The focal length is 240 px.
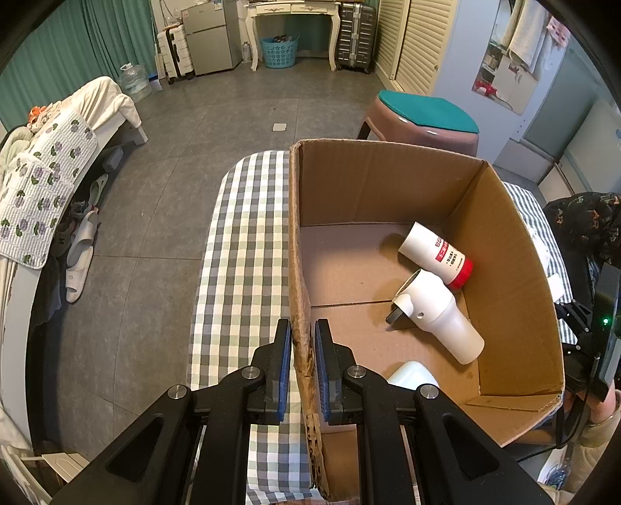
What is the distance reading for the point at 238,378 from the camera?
75 mm

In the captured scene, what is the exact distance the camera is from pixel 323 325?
0.112 meters

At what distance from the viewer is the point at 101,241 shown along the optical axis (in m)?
0.861

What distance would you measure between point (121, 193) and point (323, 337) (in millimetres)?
1394

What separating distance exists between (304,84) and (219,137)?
0.877m

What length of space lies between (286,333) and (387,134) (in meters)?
0.580

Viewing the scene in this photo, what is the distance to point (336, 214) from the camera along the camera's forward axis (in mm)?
232

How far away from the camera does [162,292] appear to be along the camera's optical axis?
76.1cm

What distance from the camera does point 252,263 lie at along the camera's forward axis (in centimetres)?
24.0

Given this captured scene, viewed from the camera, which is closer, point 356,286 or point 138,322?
point 356,286

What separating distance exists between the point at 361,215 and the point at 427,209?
73mm

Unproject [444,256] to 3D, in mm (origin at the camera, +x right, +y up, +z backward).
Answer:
(134, 9, -196)

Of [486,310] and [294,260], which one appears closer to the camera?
[294,260]

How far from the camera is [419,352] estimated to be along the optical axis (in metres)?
0.192

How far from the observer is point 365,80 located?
4.969ft

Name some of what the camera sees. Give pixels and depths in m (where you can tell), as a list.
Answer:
- cardboard box (299, 241)
- red cap (461, 275): 0.191 m

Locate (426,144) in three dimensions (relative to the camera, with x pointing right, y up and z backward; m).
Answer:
(0.299, 0.290, -0.461)

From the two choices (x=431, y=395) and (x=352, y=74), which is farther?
(x=352, y=74)
